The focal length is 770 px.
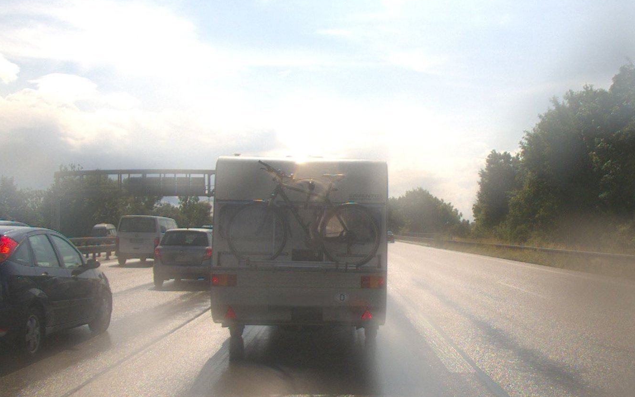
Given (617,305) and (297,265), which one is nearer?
(297,265)

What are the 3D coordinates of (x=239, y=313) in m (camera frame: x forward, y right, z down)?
(9.21, -0.93, 1.31)

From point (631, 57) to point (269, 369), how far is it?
2934cm

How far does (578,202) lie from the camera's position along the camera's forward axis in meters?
43.0

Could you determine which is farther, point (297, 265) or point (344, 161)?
point (344, 161)

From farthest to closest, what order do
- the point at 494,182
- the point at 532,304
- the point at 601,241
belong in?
1. the point at 494,182
2. the point at 601,241
3. the point at 532,304

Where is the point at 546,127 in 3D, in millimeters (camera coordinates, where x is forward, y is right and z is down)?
(47024, 14215, -4171)

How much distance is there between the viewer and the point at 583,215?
4452 cm

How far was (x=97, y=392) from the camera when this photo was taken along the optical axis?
23.2 feet

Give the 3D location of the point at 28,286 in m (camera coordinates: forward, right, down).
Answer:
(8.50, -3.13, 0.91)

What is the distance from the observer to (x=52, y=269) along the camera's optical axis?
30.8 feet

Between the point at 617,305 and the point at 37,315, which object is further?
the point at 617,305

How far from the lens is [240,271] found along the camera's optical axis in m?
9.13

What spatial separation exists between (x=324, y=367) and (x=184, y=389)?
1797 mm

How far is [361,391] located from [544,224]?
47.4 m

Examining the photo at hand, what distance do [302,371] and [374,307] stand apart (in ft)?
4.33

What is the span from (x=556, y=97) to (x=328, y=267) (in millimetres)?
42319

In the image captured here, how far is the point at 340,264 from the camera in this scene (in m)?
8.70

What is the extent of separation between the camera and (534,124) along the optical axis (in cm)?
5076

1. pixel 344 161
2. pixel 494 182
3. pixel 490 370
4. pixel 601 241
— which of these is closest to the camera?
pixel 490 370

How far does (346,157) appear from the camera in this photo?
31.5ft

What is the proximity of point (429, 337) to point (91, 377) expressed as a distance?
16.0 feet

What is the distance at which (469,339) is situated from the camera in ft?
35.2
